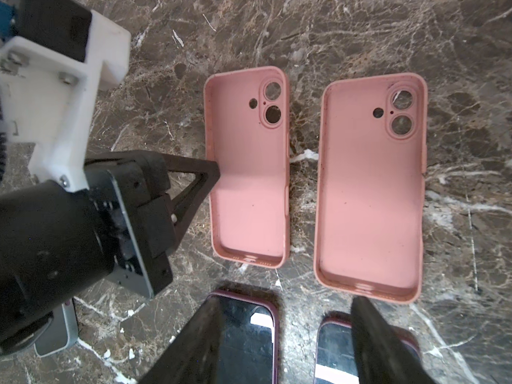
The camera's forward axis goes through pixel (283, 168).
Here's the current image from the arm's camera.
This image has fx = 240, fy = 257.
> Determine where the phone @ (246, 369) lies with respect to the gripper's fingertips, reporting x, y, z in cm with camera axes x right, y down, z forward.
[-3.3, 10.7, 11.2]
